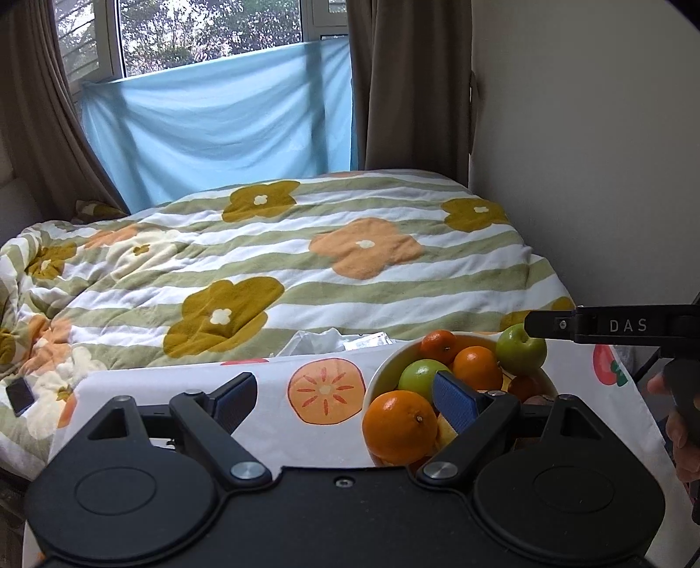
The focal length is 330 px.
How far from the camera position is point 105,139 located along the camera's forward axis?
111.1 centimetres

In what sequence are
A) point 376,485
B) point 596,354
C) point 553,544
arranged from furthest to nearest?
point 596,354 > point 376,485 > point 553,544

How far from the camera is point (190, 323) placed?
27.27 inches

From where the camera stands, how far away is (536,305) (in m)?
0.65

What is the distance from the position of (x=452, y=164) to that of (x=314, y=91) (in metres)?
0.71

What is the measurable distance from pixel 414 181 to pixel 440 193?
117mm

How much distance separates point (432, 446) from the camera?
0.24 metres

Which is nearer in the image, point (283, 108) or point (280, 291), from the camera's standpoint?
point (280, 291)

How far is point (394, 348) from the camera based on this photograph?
38.3 centimetres

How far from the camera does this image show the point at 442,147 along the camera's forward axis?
51.84 inches

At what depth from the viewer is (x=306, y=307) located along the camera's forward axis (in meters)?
0.69

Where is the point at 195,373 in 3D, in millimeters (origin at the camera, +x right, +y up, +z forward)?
(-180, -84, 359)

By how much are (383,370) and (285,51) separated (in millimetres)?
1427

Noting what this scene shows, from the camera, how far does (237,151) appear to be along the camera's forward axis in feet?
4.41

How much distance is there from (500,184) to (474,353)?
1.11 metres

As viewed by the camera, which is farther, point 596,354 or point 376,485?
point 596,354

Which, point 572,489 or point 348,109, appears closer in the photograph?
point 572,489

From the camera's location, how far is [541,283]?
678 mm

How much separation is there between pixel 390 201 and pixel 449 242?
0.28 m

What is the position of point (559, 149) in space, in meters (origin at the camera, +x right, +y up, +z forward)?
(0.668, 0.478, 0.764)

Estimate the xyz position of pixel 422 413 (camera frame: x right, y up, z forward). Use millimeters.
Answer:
(60, -84, 233)

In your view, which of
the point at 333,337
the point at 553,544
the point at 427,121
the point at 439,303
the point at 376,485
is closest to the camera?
the point at 553,544

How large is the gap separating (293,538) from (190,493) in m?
0.02
